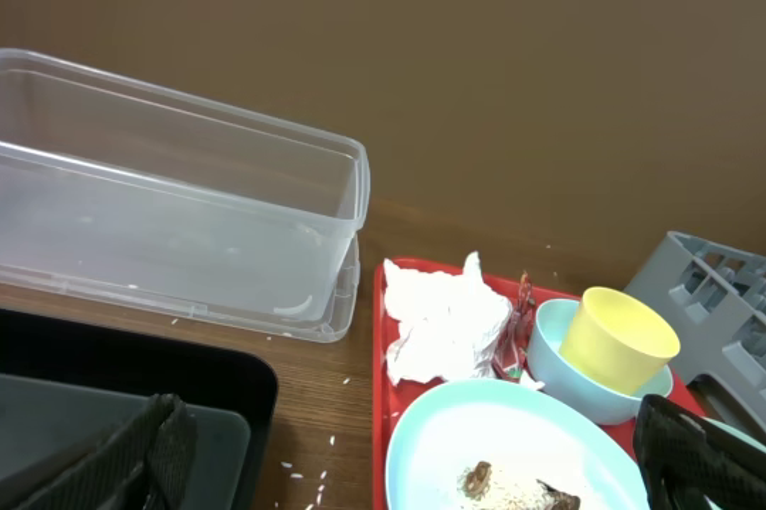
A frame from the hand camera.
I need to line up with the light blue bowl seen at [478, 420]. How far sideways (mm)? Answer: Maybe 45 mm right.
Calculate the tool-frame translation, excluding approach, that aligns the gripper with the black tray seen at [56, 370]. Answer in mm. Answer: You'd move 203 mm left and 100 mm down.
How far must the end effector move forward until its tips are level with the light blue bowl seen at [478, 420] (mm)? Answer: Something like 169 mm.
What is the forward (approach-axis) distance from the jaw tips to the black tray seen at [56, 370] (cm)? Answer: Roughly 13.2 cm.
